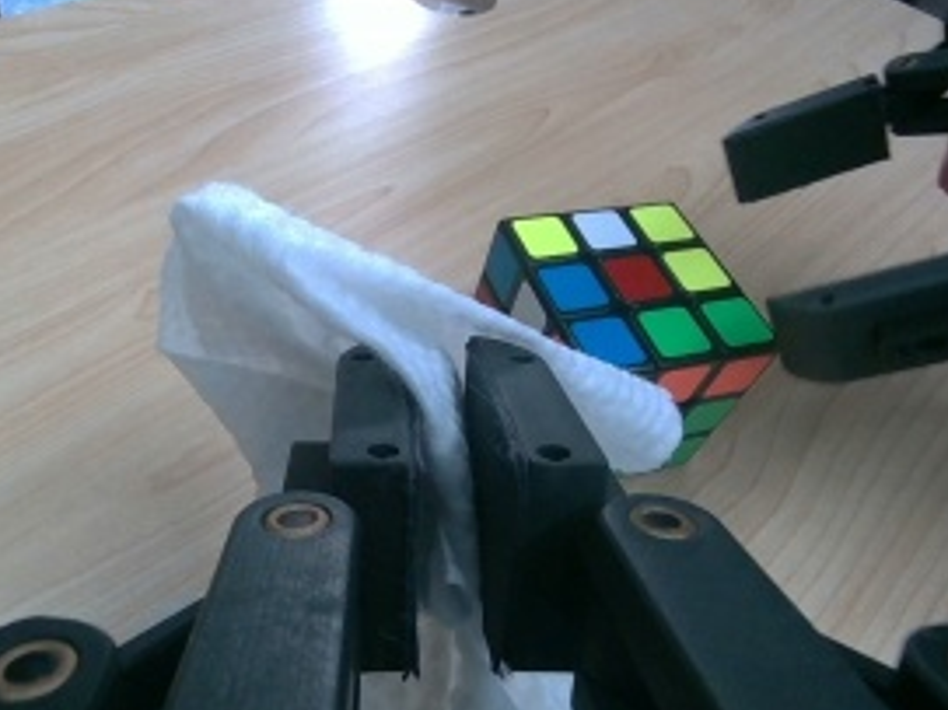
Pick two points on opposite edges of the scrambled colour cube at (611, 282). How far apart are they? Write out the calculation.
Real size ≈ 7.0 cm
Endpoints: (537, 218), (741, 394)
Apparent size = √((741 - 537)² + (394 - 218)²) = 269 px
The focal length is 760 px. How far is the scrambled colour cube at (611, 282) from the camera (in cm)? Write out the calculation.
Depth = focal length × real size / apparent size = 760 × 7.0 / 269 = 19.8 cm
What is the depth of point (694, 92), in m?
0.367
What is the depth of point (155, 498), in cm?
20.4
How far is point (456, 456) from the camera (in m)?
0.091
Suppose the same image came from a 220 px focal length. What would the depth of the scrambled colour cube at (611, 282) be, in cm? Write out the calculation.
Depth = focal length × real size / apparent size = 220 × 7.0 / 269 = 5.7 cm
